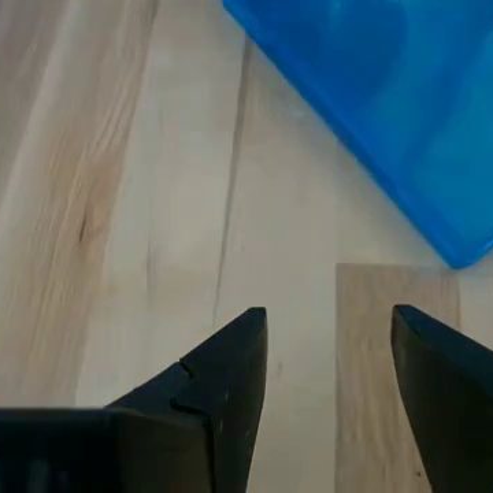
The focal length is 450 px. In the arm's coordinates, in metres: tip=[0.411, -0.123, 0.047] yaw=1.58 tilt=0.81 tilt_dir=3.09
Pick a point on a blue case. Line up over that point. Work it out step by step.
Blue case: pixel (482, 96)
Going straight down, the gripper lands at: (312, 370)
Gap right in the image ≈ 0.079 m
Gap up in the image ≈ 0.123 m
Image right, in the arm's axes = (cos(yaw), sin(yaw)) = (cos(1.58), sin(1.58)) = (-0.009, 1.000)
Image up, in the arm's axes = (-sin(yaw), cos(yaw)) = (-1.000, -0.009)
Move = gap right × image right + gap up × image up = 0.079 × (-0.009, 1.000) + 0.123 × (-1.000, -0.009) = (-0.124, 0.078) m
Target = tip + move = (0.411, -0.123) + (-0.124, 0.078) = (0.287, -0.045) m
Distance to move = √((-0.124)² + 0.078²) = 0.146 m
Lined up to begin with (within 0.02 m)? 0.146 ≥ 0.02, so no
